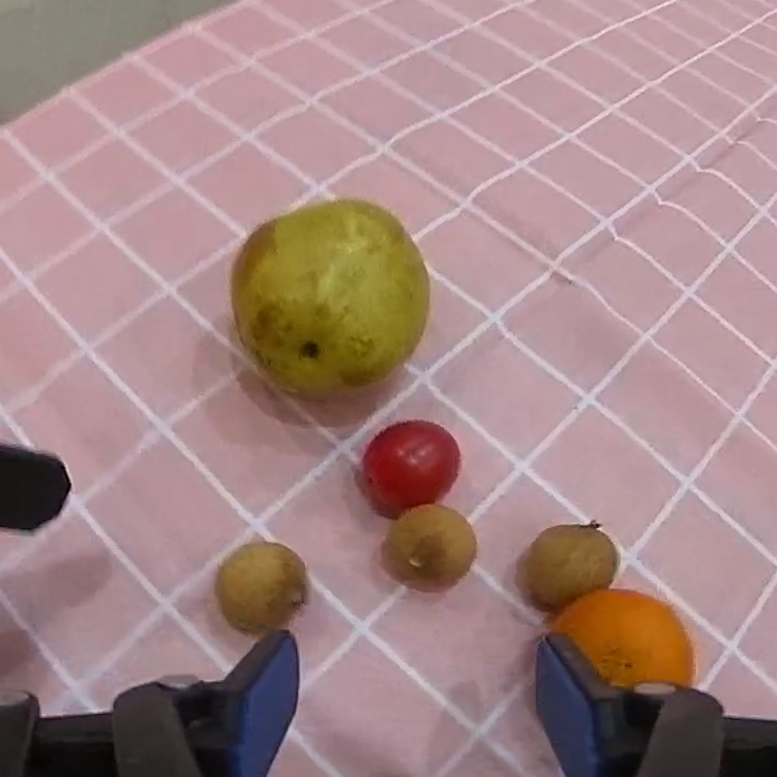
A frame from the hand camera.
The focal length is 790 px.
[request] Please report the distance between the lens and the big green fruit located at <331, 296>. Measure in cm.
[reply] Its depth is about 21.9 cm.
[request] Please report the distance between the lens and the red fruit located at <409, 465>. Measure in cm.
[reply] Its depth is about 23.8 cm.
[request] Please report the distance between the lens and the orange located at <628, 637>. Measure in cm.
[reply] Its depth is about 20.4 cm.
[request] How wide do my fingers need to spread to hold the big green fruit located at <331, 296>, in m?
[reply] That'd be about 0.061 m.
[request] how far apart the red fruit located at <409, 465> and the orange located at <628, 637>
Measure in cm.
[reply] It comes to 8.2 cm.
